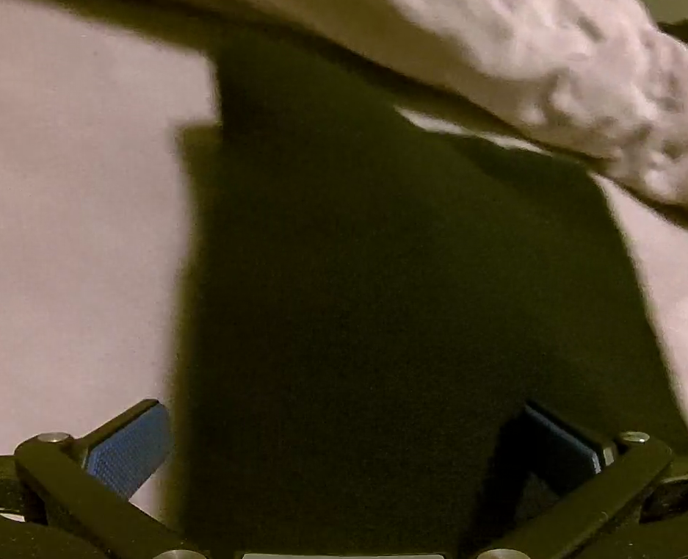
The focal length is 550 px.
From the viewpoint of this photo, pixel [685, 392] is 13.4 inches away.
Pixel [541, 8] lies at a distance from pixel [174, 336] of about 16.5 inches.
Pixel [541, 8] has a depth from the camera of 16.7 inches.
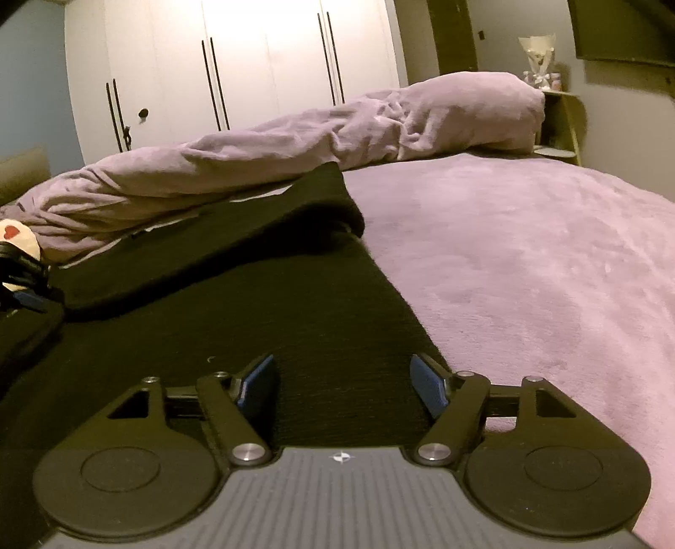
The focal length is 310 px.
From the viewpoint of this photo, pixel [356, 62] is 69.0 inches away.
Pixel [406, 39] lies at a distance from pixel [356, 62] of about 74.7 inches.
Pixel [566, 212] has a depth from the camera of 11.1 inches.
